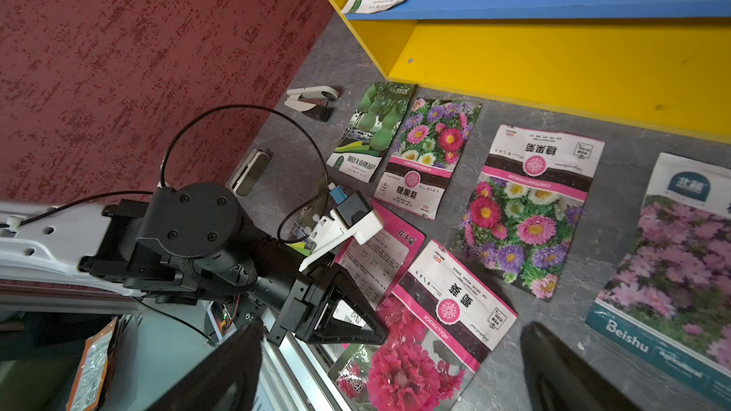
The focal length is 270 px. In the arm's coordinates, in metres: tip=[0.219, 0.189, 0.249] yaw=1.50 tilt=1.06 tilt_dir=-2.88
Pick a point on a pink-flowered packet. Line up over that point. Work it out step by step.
Pink-flowered packet: at (699, 275)
Going straight down, the gripper lands at: (506, 344)
Gap right in the picture ≈ 0.157 m
Gap up in the picture ≈ 0.046 m
Picture right, in the arm's axes = (cos(yaw), sin(yaw)) = (cos(1.50), sin(1.50)) = (0.071, 0.997)
Picture up, in the arm's axes = (-sin(yaw), cos(yaw)) = (-0.997, 0.071)
Move = gap right × picture right + gap up × picture up = 0.157 × (0.071, 0.997) + 0.046 × (-0.997, 0.071) = (-0.035, 0.160) m
New position = tip + move = (0.219, 0.189) + (-0.035, 0.160) = (0.184, 0.349) m
Length of the move = √((-0.035)² + 0.160²) = 0.164 m
Lined up already (within 0.02 m)? 0.164 ≥ 0.02, so no
